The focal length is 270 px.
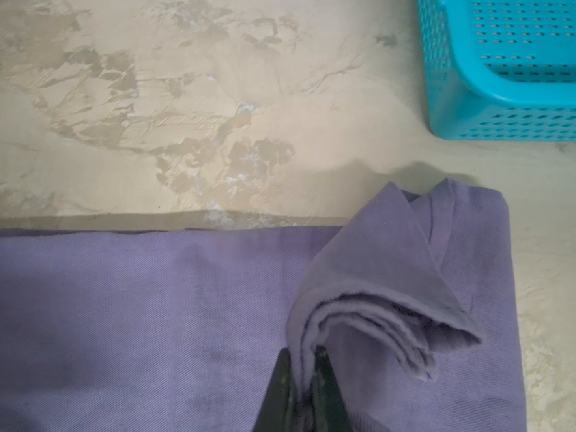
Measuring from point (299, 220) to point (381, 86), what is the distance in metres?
0.15

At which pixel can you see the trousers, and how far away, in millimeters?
(132, 330), 211 millimeters

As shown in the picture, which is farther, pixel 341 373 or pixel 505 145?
pixel 505 145

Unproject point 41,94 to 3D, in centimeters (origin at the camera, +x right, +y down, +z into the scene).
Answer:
(-24.4, -11.3, 27.7)

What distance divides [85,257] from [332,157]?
0.22 meters

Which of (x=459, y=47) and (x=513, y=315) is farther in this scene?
(x=513, y=315)

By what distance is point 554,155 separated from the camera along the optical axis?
23.6 centimetres

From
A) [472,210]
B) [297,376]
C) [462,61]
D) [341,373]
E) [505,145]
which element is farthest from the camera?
[505,145]

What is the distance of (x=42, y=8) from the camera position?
0.30 m

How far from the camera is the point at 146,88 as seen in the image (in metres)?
0.27

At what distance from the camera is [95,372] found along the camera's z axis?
20.7cm

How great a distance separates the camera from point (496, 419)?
18.5 centimetres

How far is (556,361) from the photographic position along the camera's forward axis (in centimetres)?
20.0

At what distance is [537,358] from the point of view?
0.20 m

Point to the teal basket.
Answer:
(541, 113)

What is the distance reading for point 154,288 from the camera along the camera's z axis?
21.6cm

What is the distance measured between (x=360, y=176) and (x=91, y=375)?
10.21 inches

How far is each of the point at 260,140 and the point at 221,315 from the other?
0.15 meters

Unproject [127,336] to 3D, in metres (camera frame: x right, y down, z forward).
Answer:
(-0.122, 0.086, 0.210)
